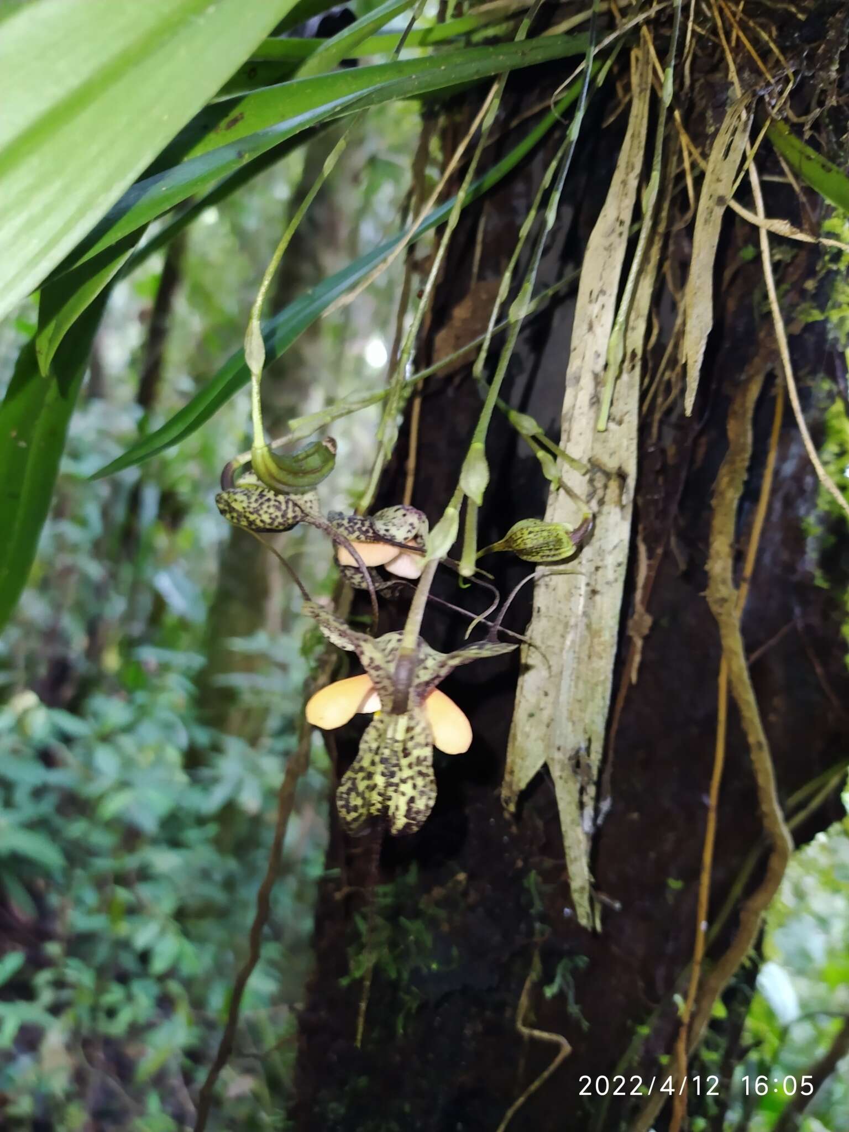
Estimate the distance from the camera to the dried leaf sheath at pixel x=604, y=562. Measure in cm. Roughly is fine. Format: JSON -> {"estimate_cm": 18}
What's the depth to the drooping green leaf at pixel x=295, y=116 (cm)? Roughly is fine. Format: JSON -> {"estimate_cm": 15}
The dried leaf sheath at pixel x=604, y=562 — real length (cm)? Roughly is fine. Format: JSON -> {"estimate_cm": 18}
Quick one: depth of the orchid inflorescence at pixel x=386, y=655 (cm)? Roughly is fine. Format: JSON -> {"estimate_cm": 13}
From the camera, how far is the green foliage at pixel x=314, y=308 (cm)? Roughly is fine. Format: JSON -> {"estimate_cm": 20}
How far would I have to move to get from the green foliage at pixel x=314, y=308 to the orchid inflorescence at pixel x=386, y=655 in a straight line (cm)? Roughly is fine. Format: JSON -> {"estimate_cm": 10}
